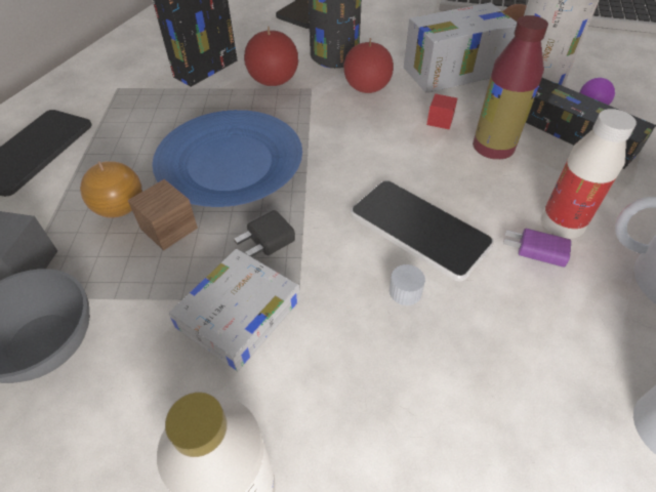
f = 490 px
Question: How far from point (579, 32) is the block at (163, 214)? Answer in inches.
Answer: 21.3

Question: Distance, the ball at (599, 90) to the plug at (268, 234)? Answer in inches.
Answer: 18.2

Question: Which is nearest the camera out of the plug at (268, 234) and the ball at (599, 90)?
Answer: plug

